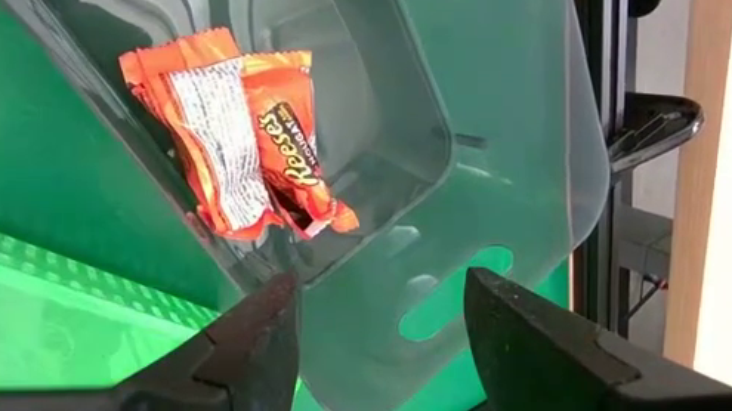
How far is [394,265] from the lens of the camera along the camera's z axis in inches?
8.67

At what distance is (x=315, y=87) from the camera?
0.674ft

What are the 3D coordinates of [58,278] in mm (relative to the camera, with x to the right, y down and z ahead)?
(-90, 21, 133)

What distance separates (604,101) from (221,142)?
0.220 meters

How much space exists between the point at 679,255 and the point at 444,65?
0.287 meters

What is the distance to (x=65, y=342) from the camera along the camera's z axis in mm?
179

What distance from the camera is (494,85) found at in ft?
0.661

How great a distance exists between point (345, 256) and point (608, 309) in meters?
0.221

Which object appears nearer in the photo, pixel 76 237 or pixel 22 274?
pixel 22 274

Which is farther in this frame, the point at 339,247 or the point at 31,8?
the point at 339,247

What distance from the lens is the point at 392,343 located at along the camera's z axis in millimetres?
187

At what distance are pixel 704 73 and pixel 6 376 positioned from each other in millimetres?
420

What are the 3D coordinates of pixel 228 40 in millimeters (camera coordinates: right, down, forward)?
(-49, -59, 168)

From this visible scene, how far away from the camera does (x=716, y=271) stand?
392mm

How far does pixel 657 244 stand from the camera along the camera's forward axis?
37.9 cm

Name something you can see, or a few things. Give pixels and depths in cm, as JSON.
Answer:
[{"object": "grey-teal tray", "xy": [499, 117], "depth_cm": 21.1}]

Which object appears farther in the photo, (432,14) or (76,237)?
(432,14)

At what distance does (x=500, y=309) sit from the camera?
0.292 feet
